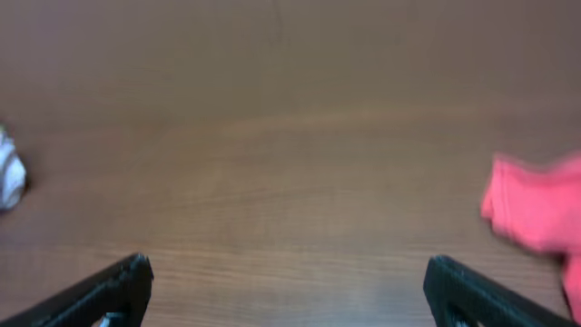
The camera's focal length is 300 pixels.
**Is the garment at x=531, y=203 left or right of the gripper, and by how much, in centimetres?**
29.4 cm to the right

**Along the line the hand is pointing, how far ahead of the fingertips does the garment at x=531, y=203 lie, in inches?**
9.1 in

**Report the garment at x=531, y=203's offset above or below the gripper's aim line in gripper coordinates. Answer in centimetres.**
12.0 cm down

